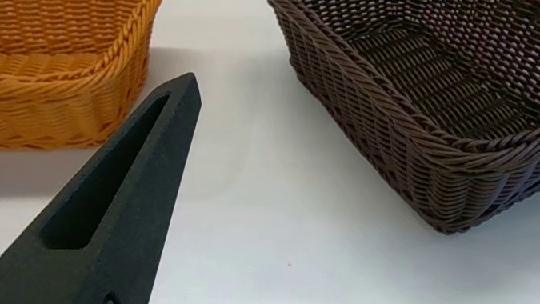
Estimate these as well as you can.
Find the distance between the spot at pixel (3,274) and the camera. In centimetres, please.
approx. 7.9 cm
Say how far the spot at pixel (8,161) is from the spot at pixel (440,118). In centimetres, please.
approx. 33.0 cm
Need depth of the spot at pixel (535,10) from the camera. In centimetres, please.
approx. 37.1 cm
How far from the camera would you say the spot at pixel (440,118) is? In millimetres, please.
approx. 394 mm
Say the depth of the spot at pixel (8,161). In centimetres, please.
approx. 42.0 cm
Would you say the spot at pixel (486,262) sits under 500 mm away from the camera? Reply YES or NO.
YES
